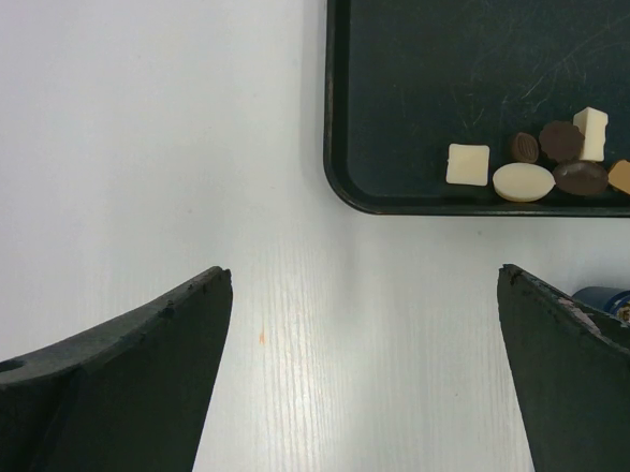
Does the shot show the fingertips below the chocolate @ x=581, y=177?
Yes.
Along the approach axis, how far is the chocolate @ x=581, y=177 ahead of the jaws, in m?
Roughly 0.134 m ahead of the tips.
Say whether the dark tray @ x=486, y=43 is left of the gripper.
no
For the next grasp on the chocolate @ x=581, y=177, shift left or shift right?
Should be right.
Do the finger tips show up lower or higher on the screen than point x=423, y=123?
The finger tips are lower in the 2D image.
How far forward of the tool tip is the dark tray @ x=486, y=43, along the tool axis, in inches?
It's 9.2 in.
